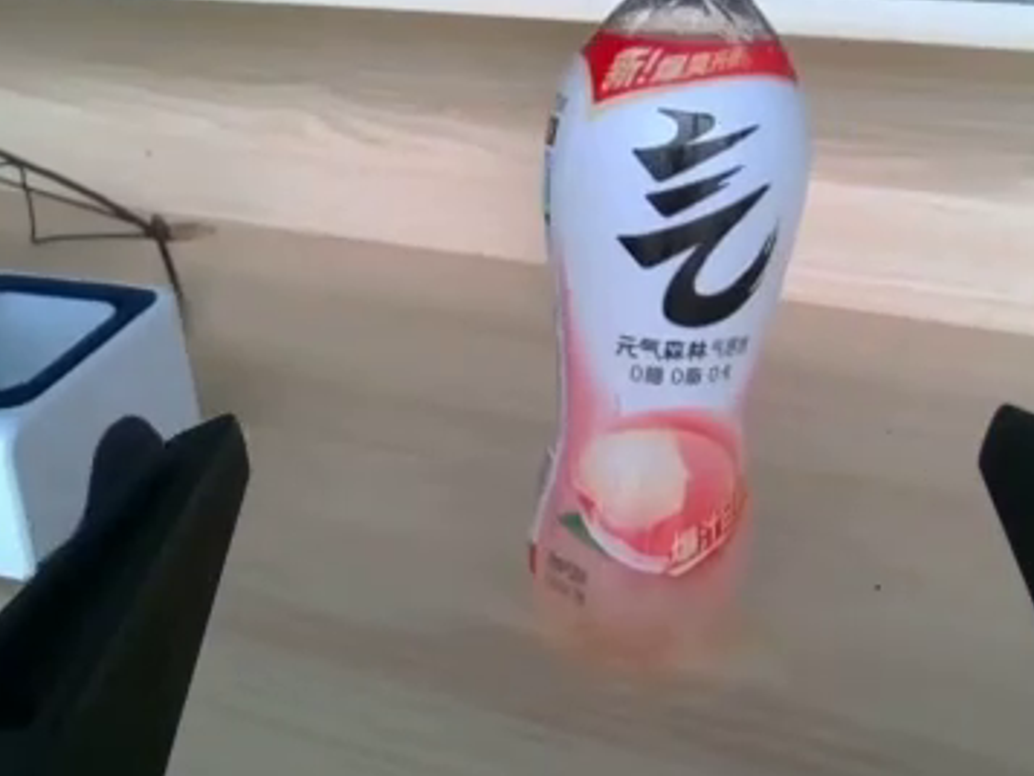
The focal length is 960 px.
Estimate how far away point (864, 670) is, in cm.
29.7
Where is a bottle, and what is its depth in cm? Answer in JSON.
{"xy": [676, 137], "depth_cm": 21.5}
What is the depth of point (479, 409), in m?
0.449
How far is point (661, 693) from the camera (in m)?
0.286
